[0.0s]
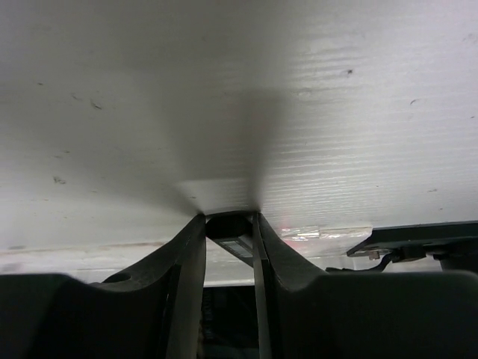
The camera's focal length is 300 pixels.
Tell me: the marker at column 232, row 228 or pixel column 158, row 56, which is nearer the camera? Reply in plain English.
pixel column 158, row 56
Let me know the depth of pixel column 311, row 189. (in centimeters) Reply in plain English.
Looks like 12.1cm.
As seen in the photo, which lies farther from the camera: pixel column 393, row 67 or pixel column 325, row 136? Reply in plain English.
Pixel column 325, row 136.
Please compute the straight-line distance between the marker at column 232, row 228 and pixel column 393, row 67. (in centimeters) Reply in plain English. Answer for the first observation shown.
About 10.4cm.
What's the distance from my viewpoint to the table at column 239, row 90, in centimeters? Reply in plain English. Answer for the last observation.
Its depth is about 6.1cm.
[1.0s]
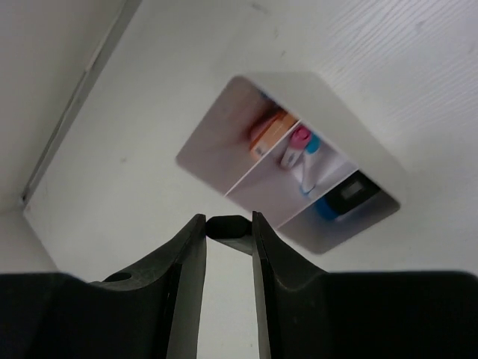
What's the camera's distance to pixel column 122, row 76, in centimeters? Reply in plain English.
Around 42.6cm.
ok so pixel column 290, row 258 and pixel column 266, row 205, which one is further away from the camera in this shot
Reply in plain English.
Pixel column 266, row 205 is more distant.
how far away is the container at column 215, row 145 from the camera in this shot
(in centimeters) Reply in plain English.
Roughly 26.1cm from the viewpoint.
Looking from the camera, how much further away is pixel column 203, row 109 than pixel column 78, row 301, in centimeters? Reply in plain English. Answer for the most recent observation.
Around 33.4cm deeper.
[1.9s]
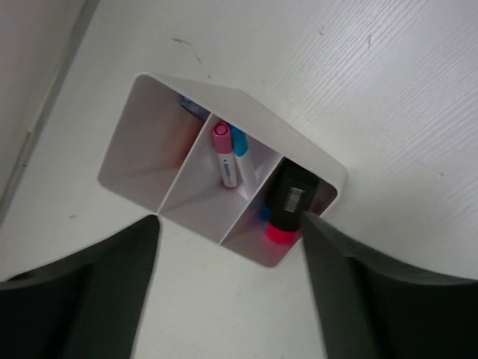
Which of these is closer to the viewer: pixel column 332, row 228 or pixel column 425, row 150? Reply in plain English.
Should be pixel column 332, row 228.
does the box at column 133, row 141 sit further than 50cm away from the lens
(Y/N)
N.
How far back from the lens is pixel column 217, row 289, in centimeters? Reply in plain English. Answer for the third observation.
36.7cm from the camera.
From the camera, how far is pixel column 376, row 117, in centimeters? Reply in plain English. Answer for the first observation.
It's about 7.3cm away.
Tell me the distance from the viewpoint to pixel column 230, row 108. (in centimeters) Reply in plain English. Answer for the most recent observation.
Its depth is about 21.7cm.
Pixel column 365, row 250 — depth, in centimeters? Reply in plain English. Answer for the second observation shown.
Depth: 32.3cm.
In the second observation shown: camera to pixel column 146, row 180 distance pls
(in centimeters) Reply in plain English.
I'd estimate 47.6cm.
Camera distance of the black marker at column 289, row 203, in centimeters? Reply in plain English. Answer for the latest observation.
Somewhere near 22.4cm.
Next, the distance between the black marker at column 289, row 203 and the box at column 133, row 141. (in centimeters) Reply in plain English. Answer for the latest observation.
Close to 12.5cm.
